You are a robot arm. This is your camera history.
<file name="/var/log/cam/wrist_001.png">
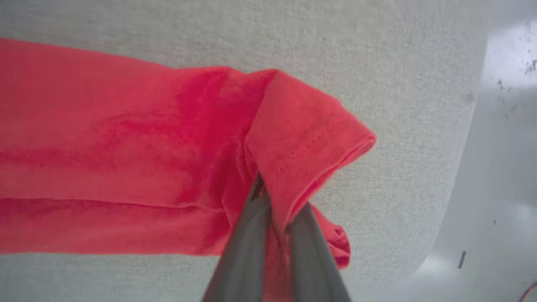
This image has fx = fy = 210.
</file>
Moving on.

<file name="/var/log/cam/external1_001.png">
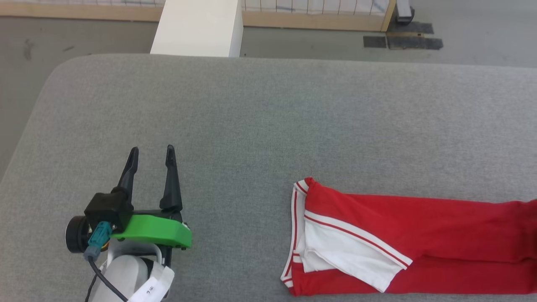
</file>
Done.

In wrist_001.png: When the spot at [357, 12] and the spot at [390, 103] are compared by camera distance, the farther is the spot at [390, 103].
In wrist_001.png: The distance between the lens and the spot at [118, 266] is 15.7 centimetres.
